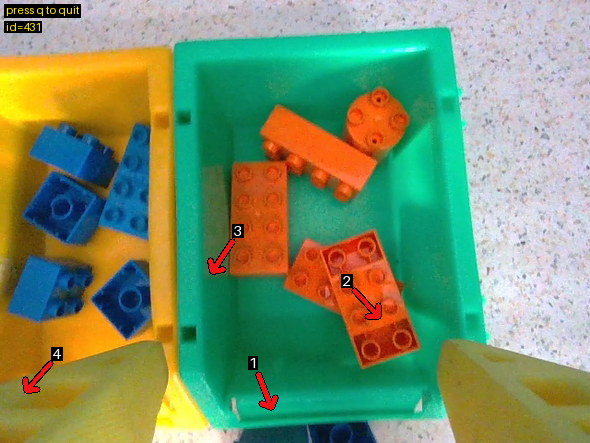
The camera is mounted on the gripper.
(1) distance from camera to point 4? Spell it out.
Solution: Seven centimetres
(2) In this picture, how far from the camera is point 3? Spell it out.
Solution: Sixteen centimetres
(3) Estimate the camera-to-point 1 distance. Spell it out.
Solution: Seventeen centimetres
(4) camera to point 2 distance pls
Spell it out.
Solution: Eighteen centimetres
